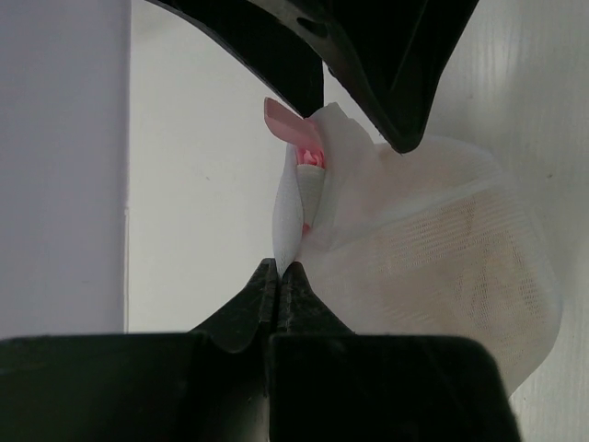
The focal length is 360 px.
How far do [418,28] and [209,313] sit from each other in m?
0.414

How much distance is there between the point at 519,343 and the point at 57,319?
1.912 feet

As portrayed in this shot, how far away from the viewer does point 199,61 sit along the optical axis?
465 millimetres

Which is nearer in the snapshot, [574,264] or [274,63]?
[274,63]

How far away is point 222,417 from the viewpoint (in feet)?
0.158

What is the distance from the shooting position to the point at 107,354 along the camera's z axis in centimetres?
3.2

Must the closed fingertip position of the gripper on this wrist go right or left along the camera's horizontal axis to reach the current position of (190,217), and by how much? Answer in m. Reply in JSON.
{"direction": "left", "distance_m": 0.136}

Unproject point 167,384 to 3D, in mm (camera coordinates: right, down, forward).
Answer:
(-11, 14, 31)

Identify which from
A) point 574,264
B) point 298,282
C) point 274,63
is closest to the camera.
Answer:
point 298,282

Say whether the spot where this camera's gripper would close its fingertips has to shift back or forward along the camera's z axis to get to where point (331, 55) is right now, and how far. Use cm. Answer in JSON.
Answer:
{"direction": "back", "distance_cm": 4.4}

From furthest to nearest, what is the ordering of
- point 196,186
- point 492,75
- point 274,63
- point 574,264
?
point 196,186 → point 492,75 → point 574,264 → point 274,63

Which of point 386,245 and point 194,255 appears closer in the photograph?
point 386,245

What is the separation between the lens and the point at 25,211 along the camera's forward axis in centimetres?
48.6

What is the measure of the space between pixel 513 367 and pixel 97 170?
590 millimetres

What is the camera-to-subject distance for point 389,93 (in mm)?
121

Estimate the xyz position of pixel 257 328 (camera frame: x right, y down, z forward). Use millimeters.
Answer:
(-9, 22, 78)

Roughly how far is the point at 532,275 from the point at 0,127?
23.46 inches

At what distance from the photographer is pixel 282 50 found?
0.536 ft

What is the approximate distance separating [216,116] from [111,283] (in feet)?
1.119

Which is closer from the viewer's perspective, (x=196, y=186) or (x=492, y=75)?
(x=492, y=75)

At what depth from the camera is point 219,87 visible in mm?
442

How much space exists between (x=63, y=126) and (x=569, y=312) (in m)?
0.626

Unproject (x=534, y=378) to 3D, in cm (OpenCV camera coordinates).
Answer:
(16.5, 10.6, 24.8)

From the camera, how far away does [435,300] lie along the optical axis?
0.670 ft

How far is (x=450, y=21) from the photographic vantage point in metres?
0.116

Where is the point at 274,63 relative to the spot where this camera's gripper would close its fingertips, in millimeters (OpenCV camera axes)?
(-4, -91, 15)

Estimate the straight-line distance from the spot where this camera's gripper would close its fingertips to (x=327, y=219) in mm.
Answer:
43
